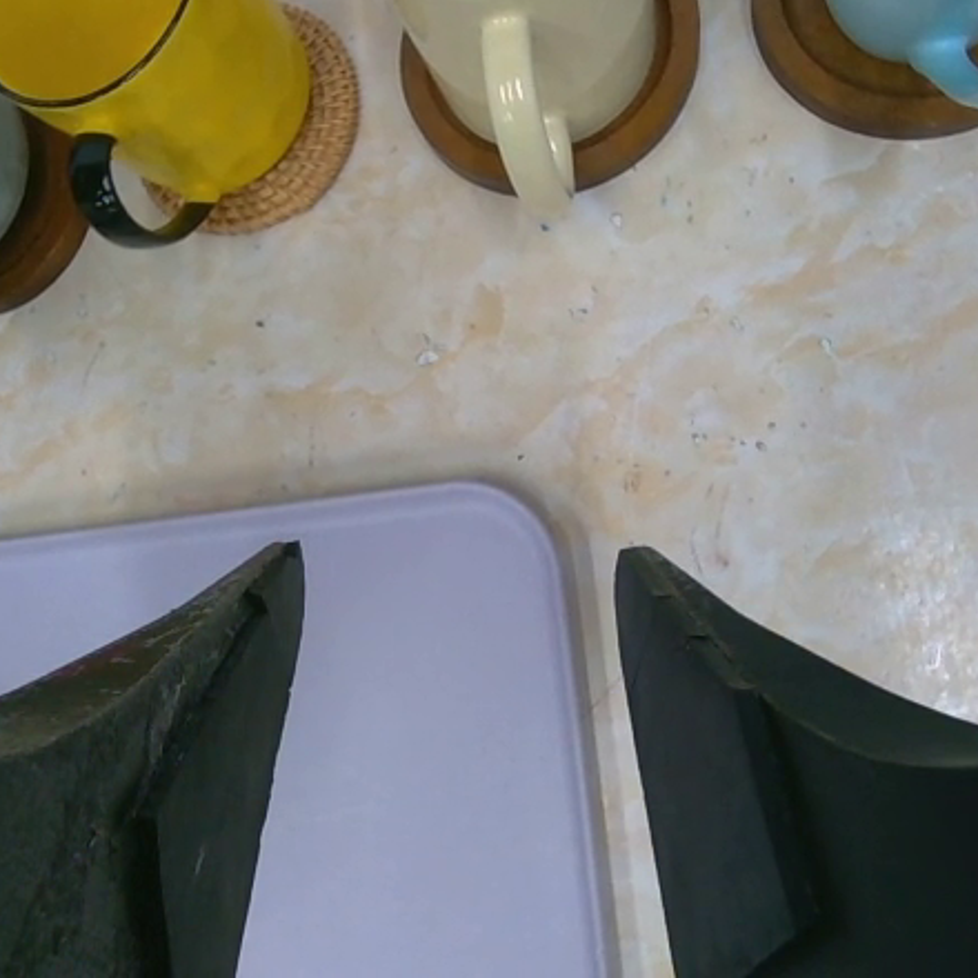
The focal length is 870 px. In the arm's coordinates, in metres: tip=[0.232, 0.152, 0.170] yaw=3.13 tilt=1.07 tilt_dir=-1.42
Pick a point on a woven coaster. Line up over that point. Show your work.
Woven coaster: pixel (283, 194)
Spot straight below the gripper: (593, 586)
Gap right in the picture ≈ -0.117 m
Gap up in the picture ≈ 0.150 m
Picture right, in the arm's axes = (cos(yaw), sin(yaw)) = (cos(3.13), sin(3.13)) = (-1.000, 0.012)
Picture up, in the arm's axes = (-sin(yaw), cos(yaw)) = (-0.012, -1.000)
Move = gap right * picture right + gap up * picture up = -0.117 * (-1.000, 0.012) + 0.150 * (-0.012, -1.000) = (0.115, -0.151) m
Goal = tip + move = (0.232, 0.152) + (0.115, -0.151) = (0.347, 0.001) m
Length of the move = sqrt(0.115^2 + (-0.151)^2) = 0.190 m
Lined up already (within 0.02 m)? 0.190 >= 0.02, so no
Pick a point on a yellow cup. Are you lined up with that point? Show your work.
Yellow cup: pixel (123, 27)
Spot straight below the gripper: (593, 586)
Gap right in the picture ≈ -0.159 m
Gap up in the picture ≈ 0.198 m
Picture right, in the arm's axes = (cos(yaw), sin(yaw)) = (cos(3.13), sin(3.13)) = (-1.000, 0.012)
Picture up, in the arm's axes = (-sin(yaw), cos(yaw)) = (-0.012, -1.000)
Move = gap right * picture right + gap up * picture up = -0.159 * (-1.000, 0.012) + 0.198 * (-0.012, -1.000) = (0.157, -0.200) m
Goal = tip + move = (0.232, 0.152) + (0.157, -0.200) = (0.389, -0.048) m
Length of the move = sqrt(0.157^2 + (-0.200)^2) = 0.254 m
Lined up (within 0.02 m)? 0.254 >= 0.02, so no
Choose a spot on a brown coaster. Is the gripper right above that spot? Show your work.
Brown coaster: pixel (854, 90)
Spot straight below the gripper: (593, 586)
Gap right in the picture ≈ 0.091 m
Gap up in the picture ≈ 0.162 m
Picture right, in the arm's axes = (cos(yaw), sin(yaw)) = (cos(3.13), sin(3.13)) = (-1.000, 0.012)
Picture up, in the arm's axes = (-sin(yaw), cos(yaw)) = (-0.012, -1.000)
Move = gap right * picture right + gap up * picture up = 0.091 * (-1.000, 0.012) + 0.162 * (-0.012, -1.000) = (-0.093, -0.161) m
Goal = tip + move = (0.232, 0.152) + (-0.093, -0.161) = (0.139, -0.009) m
Length of the move = sqrt((-0.093)^2 + (-0.161)^2) = 0.186 m
Lined up (within 0.02 m)? 0.186 >= 0.02, so no
